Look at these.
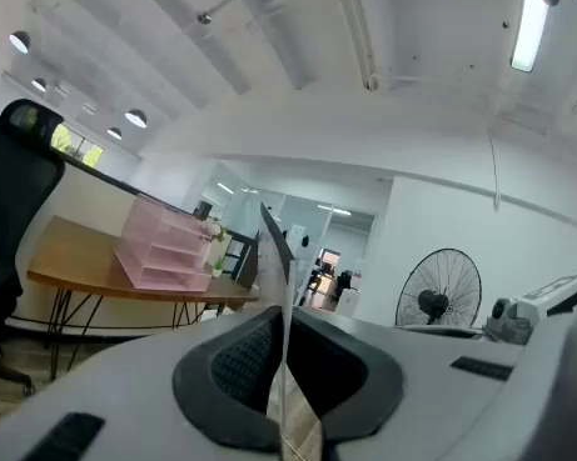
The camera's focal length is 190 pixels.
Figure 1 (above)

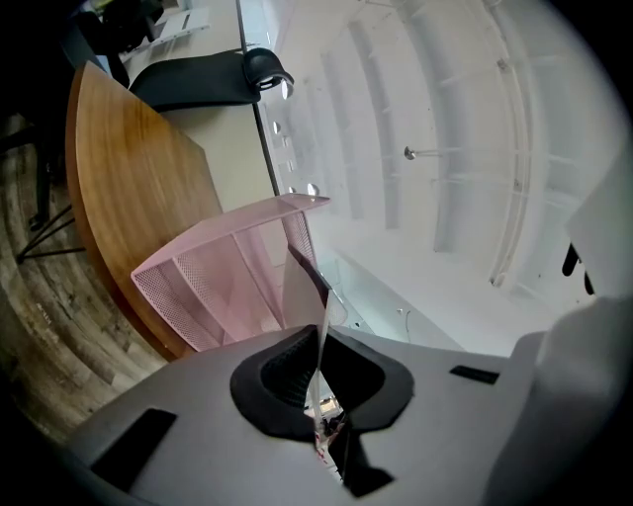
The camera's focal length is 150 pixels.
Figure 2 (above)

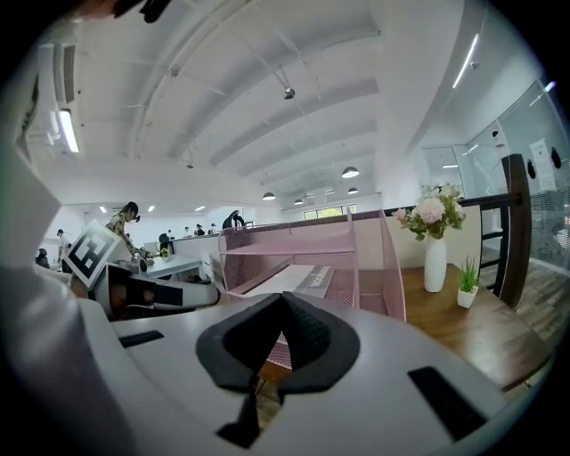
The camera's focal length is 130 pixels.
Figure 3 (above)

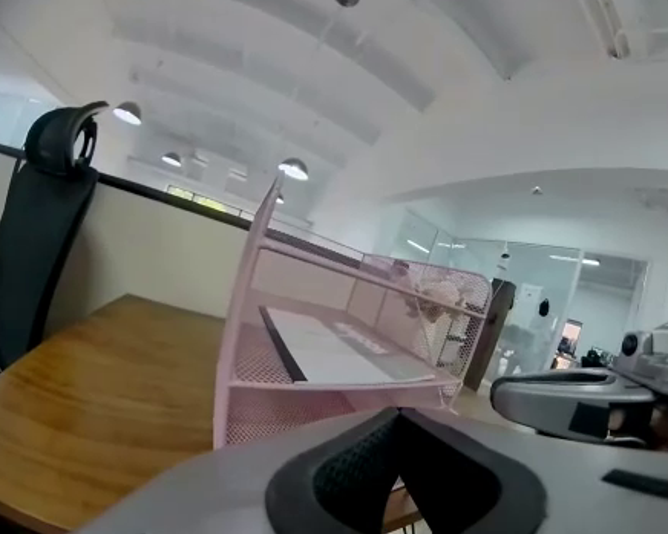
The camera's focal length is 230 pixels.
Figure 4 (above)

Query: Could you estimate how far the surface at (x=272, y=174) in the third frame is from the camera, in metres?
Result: approximately 5.35 m
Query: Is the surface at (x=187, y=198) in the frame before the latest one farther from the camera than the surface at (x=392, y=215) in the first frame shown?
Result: yes
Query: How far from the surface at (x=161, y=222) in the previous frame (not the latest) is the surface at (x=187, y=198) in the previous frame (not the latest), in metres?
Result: approximately 1.45 m
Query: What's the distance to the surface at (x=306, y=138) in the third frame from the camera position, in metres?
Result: approximately 3.57 m
